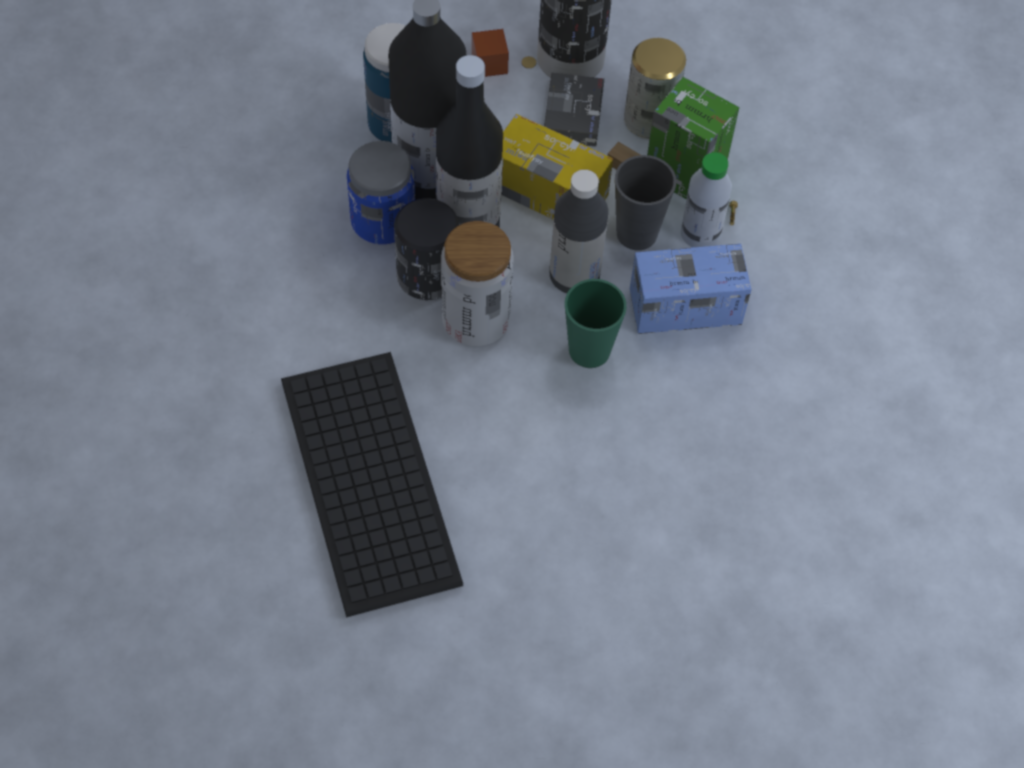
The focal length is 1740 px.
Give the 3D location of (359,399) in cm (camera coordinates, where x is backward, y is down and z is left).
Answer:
(-196.7, 1.8, 17.3)

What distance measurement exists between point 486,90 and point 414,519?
2.027ft

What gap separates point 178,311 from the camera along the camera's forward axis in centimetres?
203.9

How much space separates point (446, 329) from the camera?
202.6 cm

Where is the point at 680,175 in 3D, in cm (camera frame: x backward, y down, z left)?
(-211.0, -25.3, -20.5)

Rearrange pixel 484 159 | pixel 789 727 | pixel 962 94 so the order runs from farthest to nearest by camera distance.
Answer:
pixel 962 94 → pixel 484 159 → pixel 789 727

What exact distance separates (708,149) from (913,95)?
0.359 m

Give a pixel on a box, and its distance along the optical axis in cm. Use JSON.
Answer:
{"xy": [689, 288], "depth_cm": 198.3}

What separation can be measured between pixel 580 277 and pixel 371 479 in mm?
349

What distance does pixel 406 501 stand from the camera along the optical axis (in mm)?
1905

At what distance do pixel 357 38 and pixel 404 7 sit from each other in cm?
8.1

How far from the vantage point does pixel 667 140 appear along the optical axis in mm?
2074

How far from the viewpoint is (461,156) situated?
1.927m

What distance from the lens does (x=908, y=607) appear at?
1878 millimetres

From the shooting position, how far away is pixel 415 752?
178.2 centimetres

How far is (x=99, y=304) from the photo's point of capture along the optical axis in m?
2.040

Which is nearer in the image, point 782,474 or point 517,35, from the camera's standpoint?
point 782,474

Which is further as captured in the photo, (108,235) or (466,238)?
(108,235)
